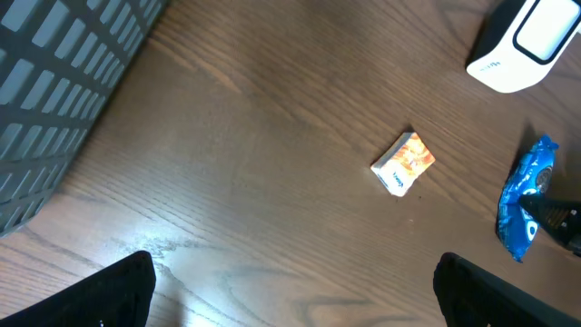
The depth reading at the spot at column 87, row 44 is 25.5 centimetres.
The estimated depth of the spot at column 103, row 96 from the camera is 31.7 centimetres.
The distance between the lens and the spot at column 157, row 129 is 34.4 centimetres.
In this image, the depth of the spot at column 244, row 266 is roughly 37.2 centimetres.
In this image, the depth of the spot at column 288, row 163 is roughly 38.1 centimetres.
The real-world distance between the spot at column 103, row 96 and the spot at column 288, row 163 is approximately 22.2 centimetres.
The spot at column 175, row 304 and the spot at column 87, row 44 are 29.3 centimetres apart.
